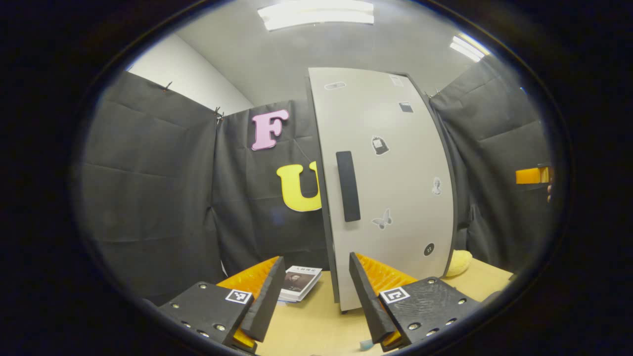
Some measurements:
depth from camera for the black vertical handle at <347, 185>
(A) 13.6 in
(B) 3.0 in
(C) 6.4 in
A
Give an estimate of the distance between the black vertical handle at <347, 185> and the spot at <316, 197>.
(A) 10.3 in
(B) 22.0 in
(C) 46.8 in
B
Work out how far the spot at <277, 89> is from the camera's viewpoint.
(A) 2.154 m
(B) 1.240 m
A
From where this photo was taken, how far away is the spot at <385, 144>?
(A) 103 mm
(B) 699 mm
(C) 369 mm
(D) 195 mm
C
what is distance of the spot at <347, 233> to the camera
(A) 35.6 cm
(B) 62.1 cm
A
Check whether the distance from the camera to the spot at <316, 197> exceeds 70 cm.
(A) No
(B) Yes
B
